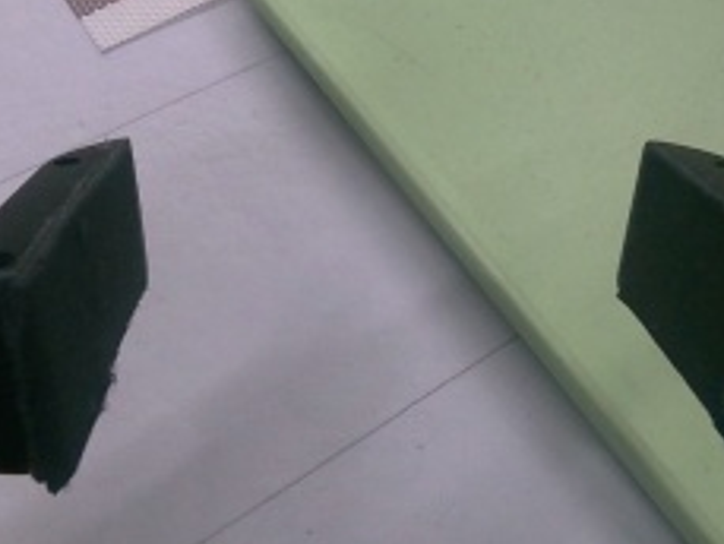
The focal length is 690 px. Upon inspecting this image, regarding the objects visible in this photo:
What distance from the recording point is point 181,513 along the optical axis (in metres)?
0.13

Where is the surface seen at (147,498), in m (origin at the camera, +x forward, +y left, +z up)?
(0.127, 0.040, -0.042)

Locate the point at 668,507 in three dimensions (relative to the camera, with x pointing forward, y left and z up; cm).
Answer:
(12.4, -5.4, -4.2)

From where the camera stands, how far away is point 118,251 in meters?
0.10

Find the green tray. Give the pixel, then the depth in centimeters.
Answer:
[649,74], 17.1 centimeters

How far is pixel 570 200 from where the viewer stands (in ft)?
0.51

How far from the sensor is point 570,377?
12.9 centimetres

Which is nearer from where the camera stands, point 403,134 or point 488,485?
point 488,485

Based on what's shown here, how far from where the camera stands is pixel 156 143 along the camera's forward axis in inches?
6.34

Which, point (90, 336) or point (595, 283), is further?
point (595, 283)

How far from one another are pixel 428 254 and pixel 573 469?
5.2 cm

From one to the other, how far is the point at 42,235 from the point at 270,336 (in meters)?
0.07

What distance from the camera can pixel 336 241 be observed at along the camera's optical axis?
15.1cm

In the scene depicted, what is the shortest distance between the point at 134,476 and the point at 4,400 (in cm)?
5.9

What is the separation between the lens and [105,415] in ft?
0.44

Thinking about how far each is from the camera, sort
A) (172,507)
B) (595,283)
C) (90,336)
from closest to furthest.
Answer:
(90,336)
(172,507)
(595,283)

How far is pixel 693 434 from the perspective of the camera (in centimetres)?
13.3

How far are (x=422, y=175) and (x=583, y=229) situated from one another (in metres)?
0.04
